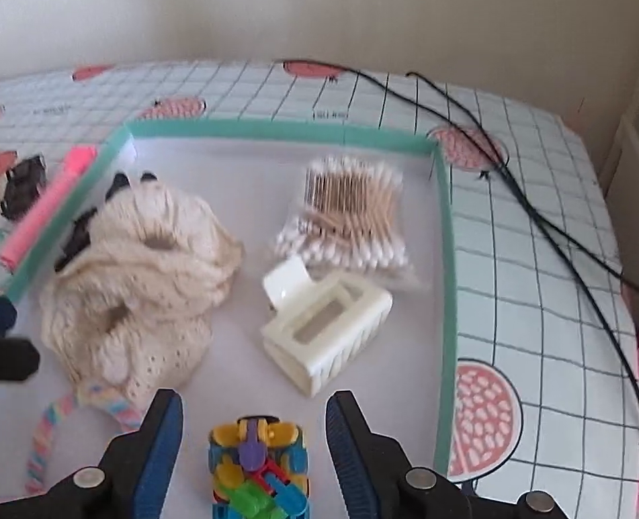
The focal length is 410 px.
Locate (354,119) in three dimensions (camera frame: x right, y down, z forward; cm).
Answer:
(3.1, -11.3, 32.3)

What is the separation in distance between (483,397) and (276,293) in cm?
10.9

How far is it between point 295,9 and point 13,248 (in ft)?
1.259

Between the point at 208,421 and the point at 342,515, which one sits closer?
the point at 342,515

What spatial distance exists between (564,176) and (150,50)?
1.686ft

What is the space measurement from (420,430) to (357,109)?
26.2cm

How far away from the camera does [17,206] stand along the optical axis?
9.21 inches

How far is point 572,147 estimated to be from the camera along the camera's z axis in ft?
1.031

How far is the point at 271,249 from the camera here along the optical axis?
0.200 metres

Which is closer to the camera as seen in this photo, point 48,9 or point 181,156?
point 181,156

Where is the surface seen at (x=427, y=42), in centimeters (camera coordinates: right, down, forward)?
(12.6, -23.8, 40.1)

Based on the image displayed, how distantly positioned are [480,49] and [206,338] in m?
0.408

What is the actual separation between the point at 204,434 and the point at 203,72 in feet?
1.196

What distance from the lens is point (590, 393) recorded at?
0.175m

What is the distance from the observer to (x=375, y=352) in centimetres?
18.9

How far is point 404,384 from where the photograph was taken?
17.9 cm

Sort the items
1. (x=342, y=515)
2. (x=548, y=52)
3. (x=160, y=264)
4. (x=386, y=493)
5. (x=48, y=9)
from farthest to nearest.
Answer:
(x=48, y=9) > (x=548, y=52) > (x=160, y=264) > (x=342, y=515) > (x=386, y=493)

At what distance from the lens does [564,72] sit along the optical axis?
0.365 meters

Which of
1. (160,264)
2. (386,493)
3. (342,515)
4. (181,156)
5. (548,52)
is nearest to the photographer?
(386,493)

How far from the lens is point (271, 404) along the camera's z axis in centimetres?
17.3

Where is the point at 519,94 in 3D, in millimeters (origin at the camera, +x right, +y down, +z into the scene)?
(235, -189, 407)

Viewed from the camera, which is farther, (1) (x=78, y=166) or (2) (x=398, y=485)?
(1) (x=78, y=166)

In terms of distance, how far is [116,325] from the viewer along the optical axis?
16.5cm
